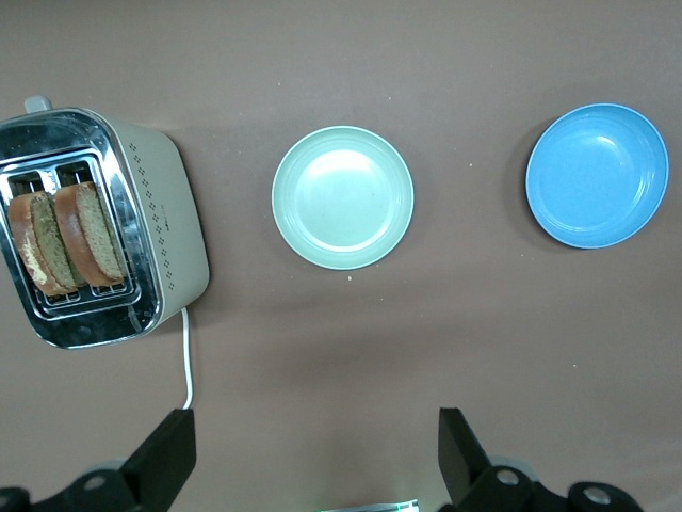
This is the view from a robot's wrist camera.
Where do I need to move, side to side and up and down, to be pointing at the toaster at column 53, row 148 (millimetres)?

282 left, 152 up

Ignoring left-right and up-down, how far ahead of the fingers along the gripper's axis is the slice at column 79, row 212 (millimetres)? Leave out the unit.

229

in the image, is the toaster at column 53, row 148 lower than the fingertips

no

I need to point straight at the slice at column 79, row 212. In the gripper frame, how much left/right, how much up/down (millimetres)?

240 left, 87 up

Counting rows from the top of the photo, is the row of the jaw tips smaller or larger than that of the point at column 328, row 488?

smaller

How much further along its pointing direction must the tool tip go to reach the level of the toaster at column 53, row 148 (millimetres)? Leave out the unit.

261

